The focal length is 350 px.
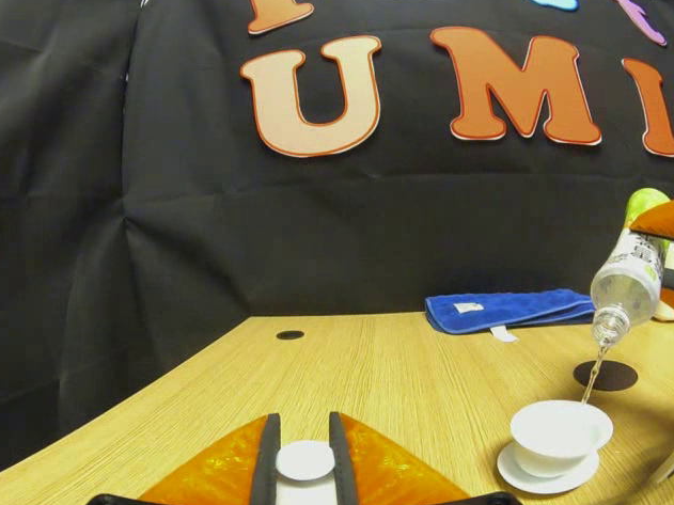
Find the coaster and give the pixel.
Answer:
(606,375)

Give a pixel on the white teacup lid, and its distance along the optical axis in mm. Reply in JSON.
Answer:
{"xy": [306, 494], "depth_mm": 85}

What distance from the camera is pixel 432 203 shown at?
0.730 m

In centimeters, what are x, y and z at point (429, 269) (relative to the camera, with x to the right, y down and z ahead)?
(21.4, 4.2, 76.5)

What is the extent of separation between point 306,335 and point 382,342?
0.556ft

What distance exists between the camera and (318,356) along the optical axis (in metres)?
0.578

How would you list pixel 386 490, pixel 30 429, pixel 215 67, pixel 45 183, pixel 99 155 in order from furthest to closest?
pixel 215 67, pixel 99 155, pixel 45 183, pixel 30 429, pixel 386 490

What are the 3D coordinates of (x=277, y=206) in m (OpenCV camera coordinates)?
(-0.141, -0.126, 0.800)

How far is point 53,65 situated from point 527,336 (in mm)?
1136

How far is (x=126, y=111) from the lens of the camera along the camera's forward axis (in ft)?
2.232

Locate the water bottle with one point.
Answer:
[625, 279]

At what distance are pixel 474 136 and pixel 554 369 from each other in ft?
1.796

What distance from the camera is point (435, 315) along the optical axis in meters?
0.716

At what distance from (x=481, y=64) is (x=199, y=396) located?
0.911m

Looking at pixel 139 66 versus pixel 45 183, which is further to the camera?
pixel 139 66

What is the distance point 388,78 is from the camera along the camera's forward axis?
0.685 meters

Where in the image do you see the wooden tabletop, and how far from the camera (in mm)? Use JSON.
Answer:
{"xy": [363, 375], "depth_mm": 486}

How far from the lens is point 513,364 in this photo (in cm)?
45.4

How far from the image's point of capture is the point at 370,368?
50.8cm

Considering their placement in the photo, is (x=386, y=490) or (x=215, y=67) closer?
(x=386, y=490)

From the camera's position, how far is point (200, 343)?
2.748ft

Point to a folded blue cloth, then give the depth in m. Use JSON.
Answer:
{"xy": [507, 308], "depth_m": 0.651}
